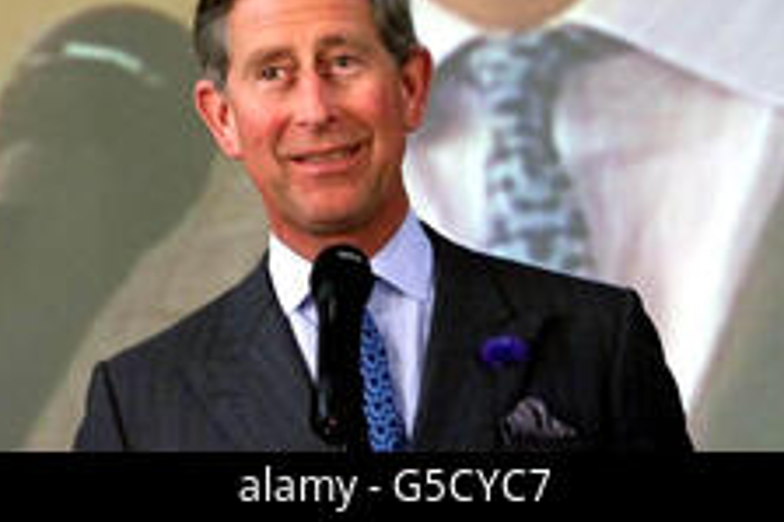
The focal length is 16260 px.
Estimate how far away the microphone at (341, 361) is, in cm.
1186.9
